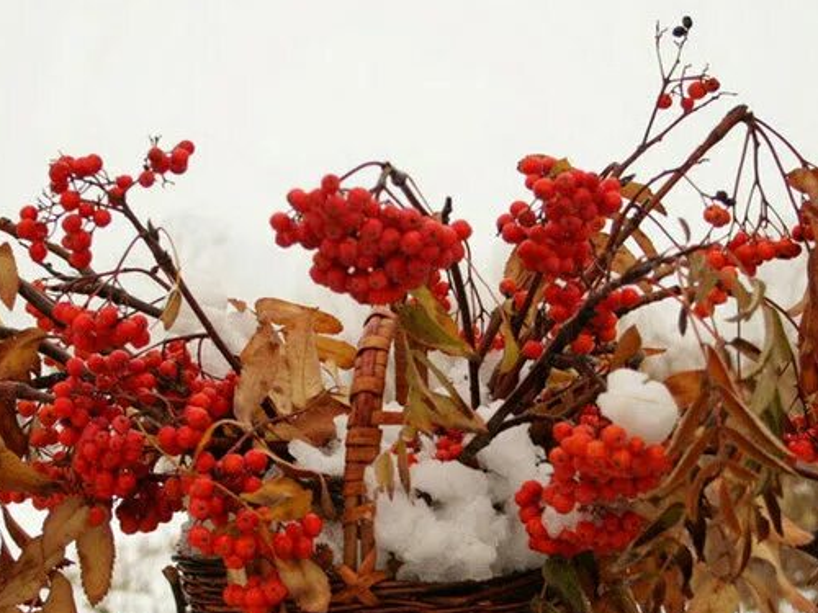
> Give me the depth of point <40, 610>. I need it in cm. Round it.
77 cm
> How much distance separates the camera from point <254, 416>? I need it in cm. Round it.
74 cm
> Please verify whether the lens is less than 30 cm from the basket handle.
No
